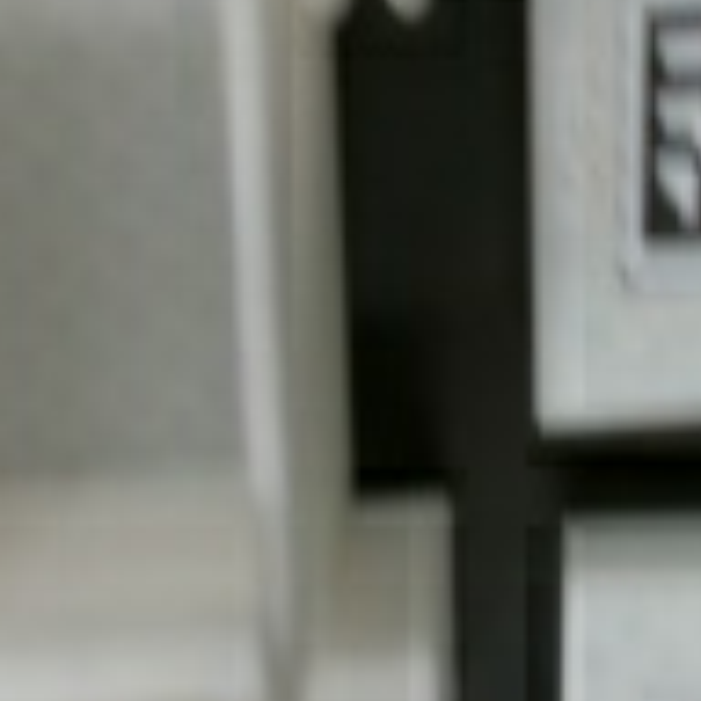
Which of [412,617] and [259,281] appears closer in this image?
[259,281]

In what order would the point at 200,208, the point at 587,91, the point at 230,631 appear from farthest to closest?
the point at 200,208 → the point at 587,91 → the point at 230,631

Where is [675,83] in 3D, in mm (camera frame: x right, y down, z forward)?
(43, -20, 150)

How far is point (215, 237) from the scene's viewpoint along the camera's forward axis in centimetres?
17.5

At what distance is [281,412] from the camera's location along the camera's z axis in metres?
0.13

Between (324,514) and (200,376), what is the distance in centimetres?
3.0

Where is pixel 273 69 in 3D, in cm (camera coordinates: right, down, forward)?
(-0.8, -1.7, 12.9)

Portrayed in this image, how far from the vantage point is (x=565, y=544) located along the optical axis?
0.18 meters

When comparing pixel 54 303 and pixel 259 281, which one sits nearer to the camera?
pixel 259 281

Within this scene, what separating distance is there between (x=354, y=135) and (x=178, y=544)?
0.04 m

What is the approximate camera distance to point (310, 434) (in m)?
0.15

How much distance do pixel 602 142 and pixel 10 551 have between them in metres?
0.09

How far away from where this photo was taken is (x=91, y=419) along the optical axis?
182 mm

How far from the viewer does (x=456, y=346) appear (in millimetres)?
174

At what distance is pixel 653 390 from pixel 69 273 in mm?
86

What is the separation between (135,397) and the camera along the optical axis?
18.1 cm

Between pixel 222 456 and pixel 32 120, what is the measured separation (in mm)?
38

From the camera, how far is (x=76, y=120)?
0.17 meters

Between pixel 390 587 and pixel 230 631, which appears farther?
pixel 390 587

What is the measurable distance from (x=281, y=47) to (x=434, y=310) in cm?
4.7

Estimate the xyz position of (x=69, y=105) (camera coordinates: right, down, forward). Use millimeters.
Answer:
(-39, -20, 173)

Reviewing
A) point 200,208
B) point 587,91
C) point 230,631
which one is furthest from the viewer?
point 200,208

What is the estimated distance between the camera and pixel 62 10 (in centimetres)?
17.1
